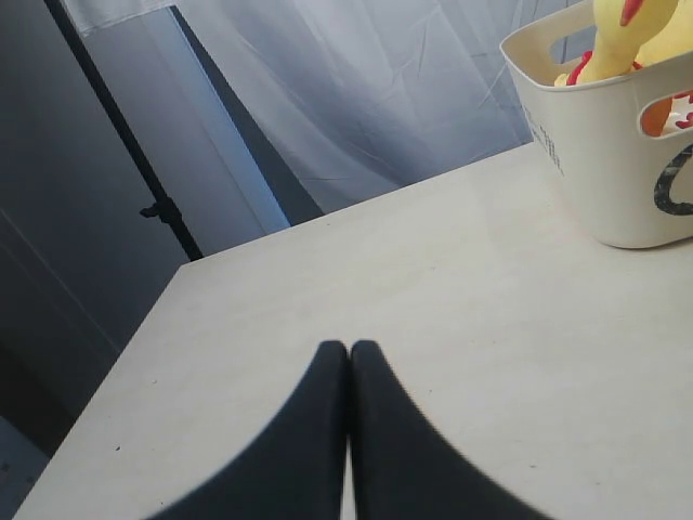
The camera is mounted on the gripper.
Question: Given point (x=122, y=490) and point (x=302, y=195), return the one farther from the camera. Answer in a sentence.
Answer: Of the two, point (x=122, y=490) and point (x=302, y=195), the farther is point (x=302, y=195).

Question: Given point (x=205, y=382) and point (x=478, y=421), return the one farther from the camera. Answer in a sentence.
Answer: Of the two, point (x=205, y=382) and point (x=478, y=421), the farther is point (x=205, y=382).

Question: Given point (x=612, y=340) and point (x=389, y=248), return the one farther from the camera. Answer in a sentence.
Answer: Of the two, point (x=612, y=340) and point (x=389, y=248), the farther is point (x=389, y=248).

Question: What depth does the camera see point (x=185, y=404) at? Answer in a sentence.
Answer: Relative to the camera, point (x=185, y=404) sits at a depth of 49 cm.

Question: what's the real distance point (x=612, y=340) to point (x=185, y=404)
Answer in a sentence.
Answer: Going straight from point (x=612, y=340) to point (x=185, y=404) covers 36 cm.

